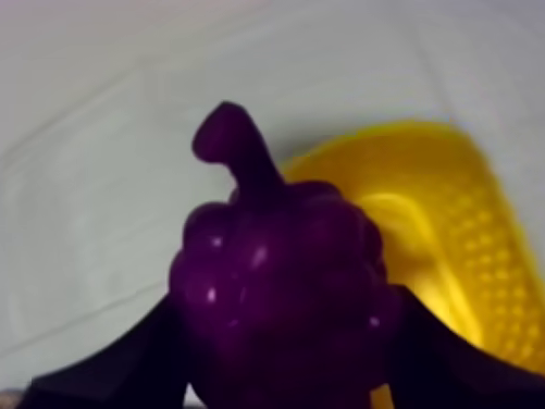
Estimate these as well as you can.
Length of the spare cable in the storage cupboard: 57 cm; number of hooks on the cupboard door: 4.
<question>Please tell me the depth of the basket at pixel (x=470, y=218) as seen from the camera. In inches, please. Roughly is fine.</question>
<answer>10</answer>
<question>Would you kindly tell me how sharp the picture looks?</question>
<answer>The picture is rather soft and blurry, especially in the background.</answer>
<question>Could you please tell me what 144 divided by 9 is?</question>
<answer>It is 16.</answer>
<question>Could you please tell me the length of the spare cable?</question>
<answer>57 cm</answer>
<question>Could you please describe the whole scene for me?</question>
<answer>A shiny purple object shaped like a bunch of grapes, with a curved stem, is in front of the camera between dark gripper fingers. Behind it is a yellow basket-like container with a textured side, resting on a pale, whitish surface with faint creases.</answer>
